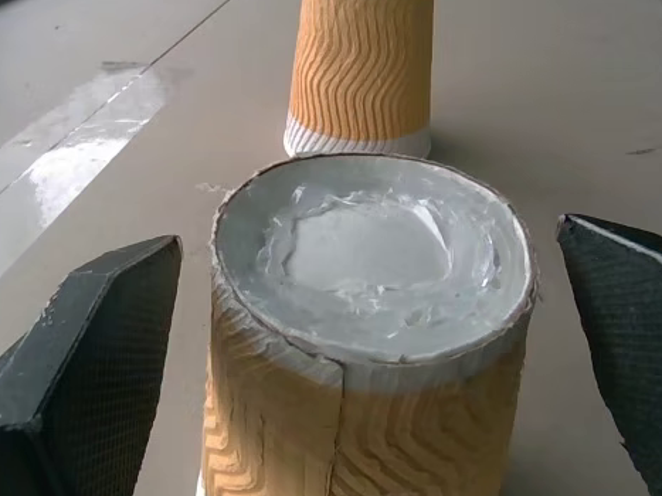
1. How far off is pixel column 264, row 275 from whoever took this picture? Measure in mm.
84 mm
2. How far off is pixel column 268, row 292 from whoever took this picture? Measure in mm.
80 mm
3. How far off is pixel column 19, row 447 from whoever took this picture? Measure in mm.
56 mm
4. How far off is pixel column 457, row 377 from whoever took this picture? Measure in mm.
76 mm
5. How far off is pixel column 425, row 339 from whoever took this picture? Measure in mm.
75 mm
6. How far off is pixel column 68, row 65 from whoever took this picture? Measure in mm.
321 mm
